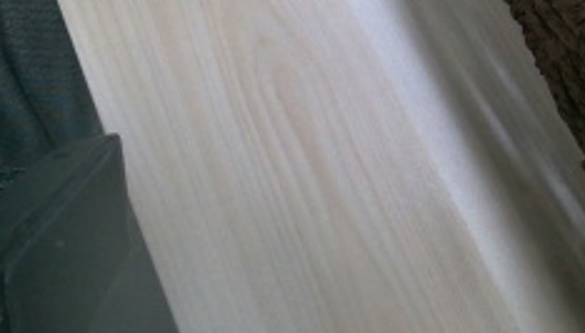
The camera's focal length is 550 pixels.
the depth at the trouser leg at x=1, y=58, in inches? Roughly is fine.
It's roughly 13in from the lens.
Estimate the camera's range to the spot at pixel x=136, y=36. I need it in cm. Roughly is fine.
Looks like 22cm.
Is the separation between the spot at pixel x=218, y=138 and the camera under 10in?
Yes.
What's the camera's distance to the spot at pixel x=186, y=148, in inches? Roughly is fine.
Roughly 8in from the viewpoint.
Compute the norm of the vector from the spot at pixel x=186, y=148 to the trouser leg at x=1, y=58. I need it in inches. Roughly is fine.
My estimate is 7in.
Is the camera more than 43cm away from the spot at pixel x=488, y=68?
No.
